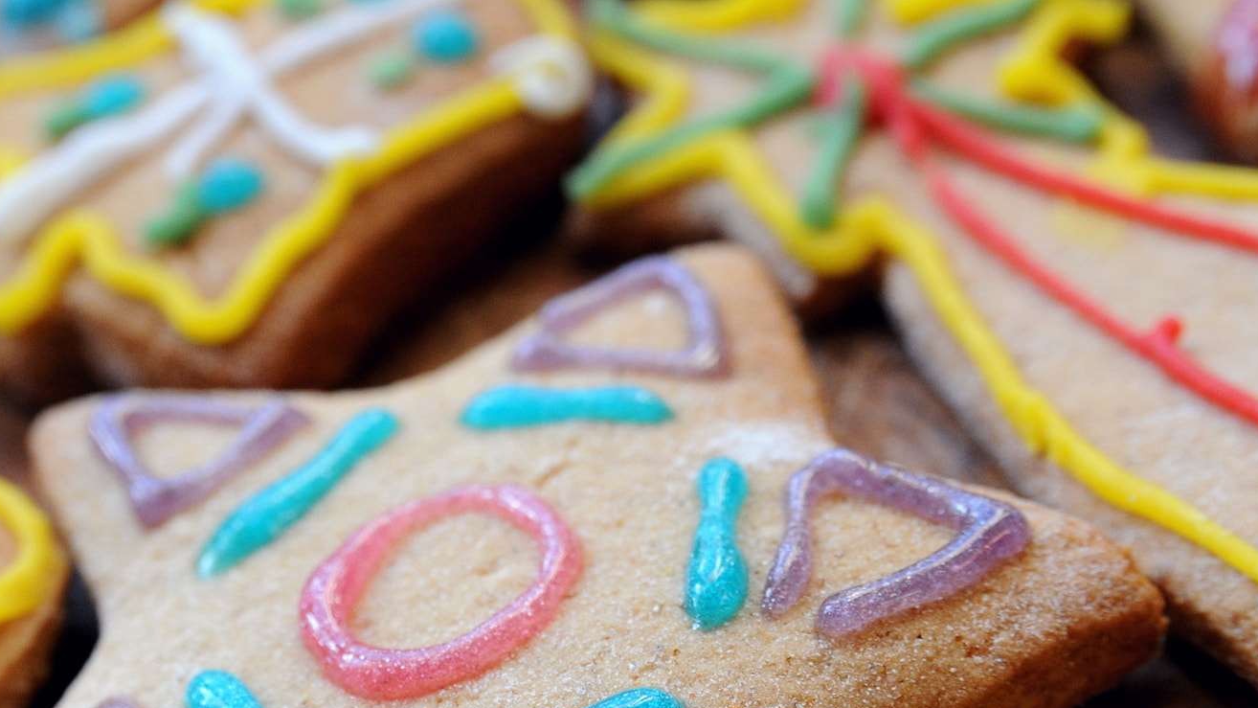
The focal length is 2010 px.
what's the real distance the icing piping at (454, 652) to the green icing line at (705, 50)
approx 7.6 centimetres

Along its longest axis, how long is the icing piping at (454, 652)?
1.9 centimetres end to end.

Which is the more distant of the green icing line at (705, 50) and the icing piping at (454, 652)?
The green icing line is the farther one.

